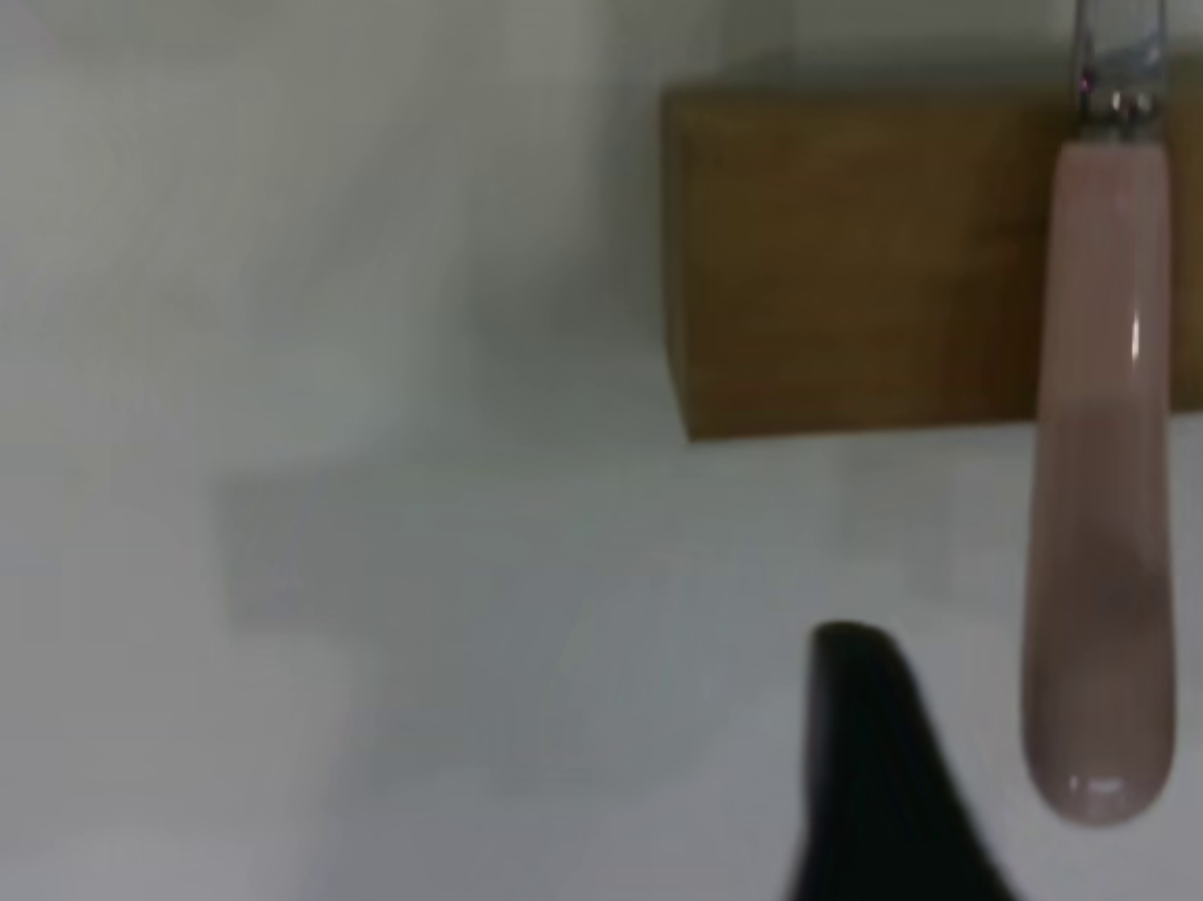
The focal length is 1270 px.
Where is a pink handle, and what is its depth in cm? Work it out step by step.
Pixel: (1097, 591)
Endpoints: (1099, 144), (1099, 822)
Apparent span = 822 − 144 = 678 px
True span ≈ 6.4 cm
Distance from the camera = focal length × true span / apparent span = 1270 × 6.4 / 678 = 12.0 cm
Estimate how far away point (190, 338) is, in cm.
16.3
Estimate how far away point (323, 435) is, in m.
0.167
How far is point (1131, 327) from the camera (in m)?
0.121
